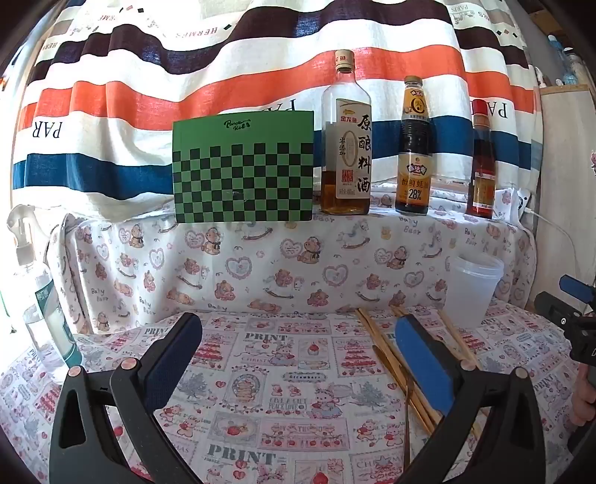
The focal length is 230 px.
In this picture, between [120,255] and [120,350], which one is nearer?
[120,350]

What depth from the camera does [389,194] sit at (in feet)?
1.31

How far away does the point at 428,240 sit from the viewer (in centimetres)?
30.8

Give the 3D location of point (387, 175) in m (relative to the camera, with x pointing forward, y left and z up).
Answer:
(0.364, -0.159, 0.127)

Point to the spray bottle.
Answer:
[40,298]

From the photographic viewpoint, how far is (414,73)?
27.6cm

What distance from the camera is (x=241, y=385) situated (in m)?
0.20

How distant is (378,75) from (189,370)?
1.651 feet

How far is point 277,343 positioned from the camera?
0.883 ft

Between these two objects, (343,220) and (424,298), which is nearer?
(343,220)

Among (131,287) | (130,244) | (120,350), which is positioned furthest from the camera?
(131,287)

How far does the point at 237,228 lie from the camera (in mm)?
291

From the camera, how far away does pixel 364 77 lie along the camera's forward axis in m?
0.29

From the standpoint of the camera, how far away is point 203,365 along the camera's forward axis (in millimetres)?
220

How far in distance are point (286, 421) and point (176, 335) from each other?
0.480 feet

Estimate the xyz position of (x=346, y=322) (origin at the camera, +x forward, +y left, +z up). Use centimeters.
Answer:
(31.4, -7.2, -10.7)

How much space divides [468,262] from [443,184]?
0.890 ft

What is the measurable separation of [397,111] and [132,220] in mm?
474
